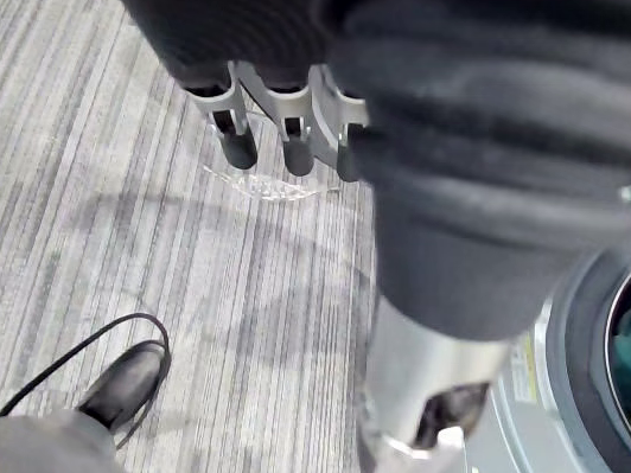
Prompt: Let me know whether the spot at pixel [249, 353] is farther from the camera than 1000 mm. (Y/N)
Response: N

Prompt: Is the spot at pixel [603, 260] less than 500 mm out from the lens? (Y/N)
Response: Y

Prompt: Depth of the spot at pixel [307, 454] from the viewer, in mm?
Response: 535

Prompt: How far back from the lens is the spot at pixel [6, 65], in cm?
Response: 59

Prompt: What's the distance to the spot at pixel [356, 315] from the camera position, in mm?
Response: 605

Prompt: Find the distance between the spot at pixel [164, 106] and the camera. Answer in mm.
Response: 623

